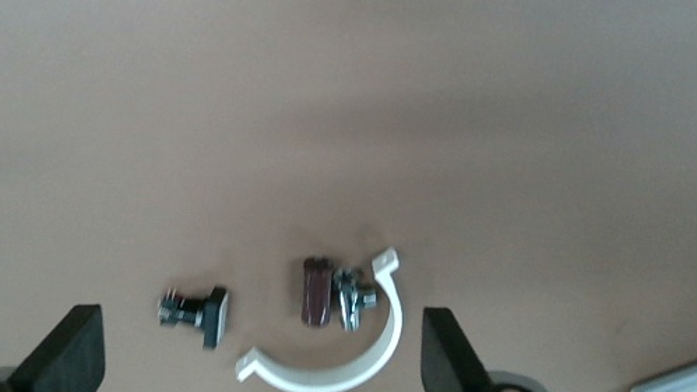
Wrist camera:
1. Give the horizontal offset in the image from the fingertips to the white clip at column 328, row 382.
4.3 centimeters right
2. What's the distance to the white clip at column 328, row 382 from the camera position?
54.9 centimeters
